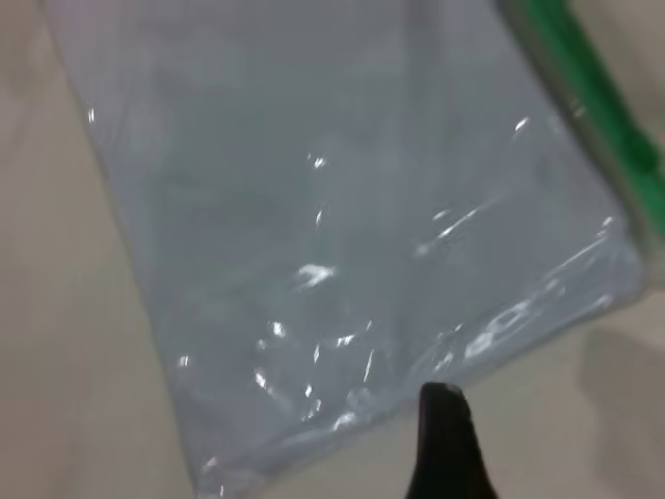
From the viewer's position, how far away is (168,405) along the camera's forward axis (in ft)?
1.053

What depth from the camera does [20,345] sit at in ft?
1.292

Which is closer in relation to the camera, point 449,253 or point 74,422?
point 449,253

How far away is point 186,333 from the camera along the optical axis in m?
0.314

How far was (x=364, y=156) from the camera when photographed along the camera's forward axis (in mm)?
261

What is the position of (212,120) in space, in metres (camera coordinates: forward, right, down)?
(0.307, -0.055, -0.065)

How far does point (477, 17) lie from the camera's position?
0.237 metres

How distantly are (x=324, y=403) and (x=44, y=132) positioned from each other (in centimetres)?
24.3

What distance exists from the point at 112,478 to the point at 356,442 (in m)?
0.159

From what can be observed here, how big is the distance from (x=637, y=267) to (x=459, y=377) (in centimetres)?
7.3

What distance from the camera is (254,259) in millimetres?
292

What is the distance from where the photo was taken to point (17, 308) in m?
0.395

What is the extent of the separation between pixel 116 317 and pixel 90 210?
63 millimetres

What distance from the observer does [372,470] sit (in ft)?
0.842

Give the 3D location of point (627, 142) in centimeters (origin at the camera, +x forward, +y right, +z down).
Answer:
(20.9, 9.8, -3.7)

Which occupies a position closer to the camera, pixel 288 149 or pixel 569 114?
pixel 569 114

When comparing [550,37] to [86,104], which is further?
[86,104]

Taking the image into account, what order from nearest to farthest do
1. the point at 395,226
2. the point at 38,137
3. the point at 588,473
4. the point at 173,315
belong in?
the point at 588,473
the point at 395,226
the point at 173,315
the point at 38,137

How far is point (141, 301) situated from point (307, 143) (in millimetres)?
128

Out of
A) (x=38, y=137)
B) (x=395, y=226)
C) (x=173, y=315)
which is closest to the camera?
(x=395, y=226)

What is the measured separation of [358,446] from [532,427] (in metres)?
0.072

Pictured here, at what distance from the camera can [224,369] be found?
0.300 meters

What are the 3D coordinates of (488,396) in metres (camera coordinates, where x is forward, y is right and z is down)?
(0.232, 0.059, 0.052)
